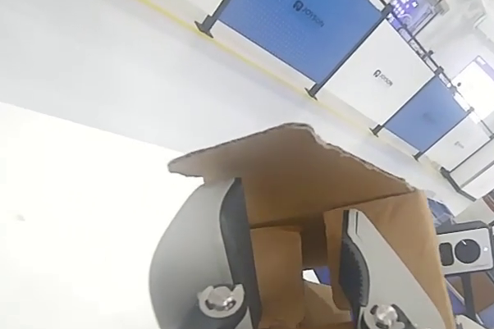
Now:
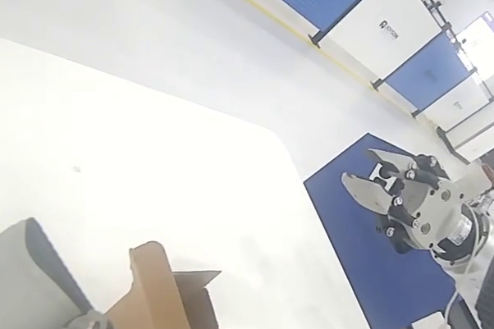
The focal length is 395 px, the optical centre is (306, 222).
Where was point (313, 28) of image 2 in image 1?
[309, 81]
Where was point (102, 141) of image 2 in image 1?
[56, 186]
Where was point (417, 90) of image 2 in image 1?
[416, 133]
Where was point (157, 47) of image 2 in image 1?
[155, 107]
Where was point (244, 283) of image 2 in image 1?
out of view
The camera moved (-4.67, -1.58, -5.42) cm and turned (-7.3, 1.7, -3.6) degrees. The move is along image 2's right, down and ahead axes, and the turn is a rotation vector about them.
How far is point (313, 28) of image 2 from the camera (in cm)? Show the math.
In image 1: (309, 81)
Lens distortion: small
Without the rotation = (309, 81) rotated by (7.3, -1.7, 3.6) degrees = (308, 21)
Disparity in y = 21 - 28 = -7 px, too small to triangulate
Estimated depth ≈ 394.0 cm
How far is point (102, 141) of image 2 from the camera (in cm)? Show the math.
In image 1: (56, 186)
Lens distortion: too large to triangulate
Estimated depth ≈ 49.2 cm
